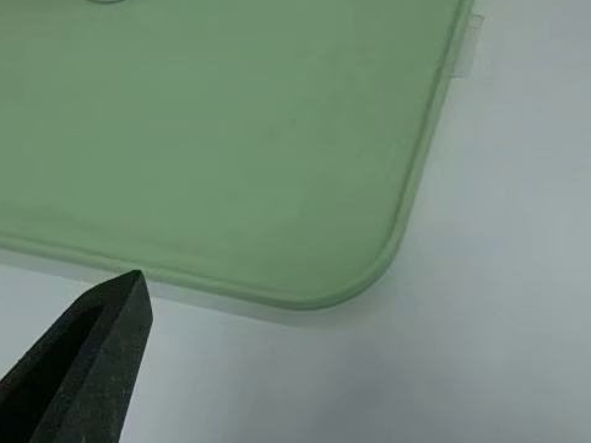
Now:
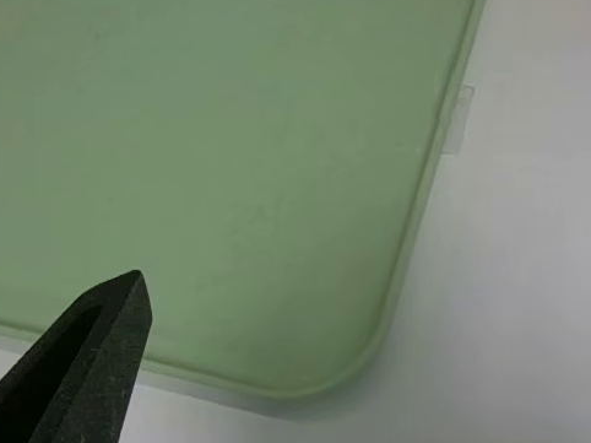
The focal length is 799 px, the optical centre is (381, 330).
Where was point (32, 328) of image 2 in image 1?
[44, 244]
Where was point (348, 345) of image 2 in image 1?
[359, 257]
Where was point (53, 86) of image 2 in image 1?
[65, 17]
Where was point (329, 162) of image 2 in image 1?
[340, 87]
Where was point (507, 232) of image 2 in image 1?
[514, 152]
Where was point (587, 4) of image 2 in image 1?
out of view
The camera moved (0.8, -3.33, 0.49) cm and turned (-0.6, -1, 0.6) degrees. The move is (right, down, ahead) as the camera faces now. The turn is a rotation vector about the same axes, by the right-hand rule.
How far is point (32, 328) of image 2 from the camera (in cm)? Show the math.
In image 1: (44, 244)
Lens distortion: small
Corrected for the turn = (44, 244) rotated by (0.6, 1, -0.6) degrees = (59, 240)
Shift in y = 240 - 328 = -88 px
Pixels from centre = 240 - 330 = -90 px
Depth = (focal length * move down - pixels from centre * move ahead) / shift = (799 * (-3.33) - (-90) * 0.49) / (-88) = (-2660.67 - (-44.1)) / (-88) = -2616.57 / (-88) = 29.7 cm
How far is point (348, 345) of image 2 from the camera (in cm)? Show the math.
In image 1: (359, 257)
Lens distortion: small
Corrected for the turn = (359, 257) rotated by (0.6, 1, -0.6) degrees = (372, 249)
Shift in y = 249 - 345 = -96 px
Pixels from centre = 249 - 330 = -81 px
Depth = (focal length * move down - pixels from centre * move ahead) / shift = (799 * (-3.33) - (-81) * 0.49) / (-96) = (-2660.67 - (-39.69)) / (-96) = -2620.98 / (-96) = 27.3 cm
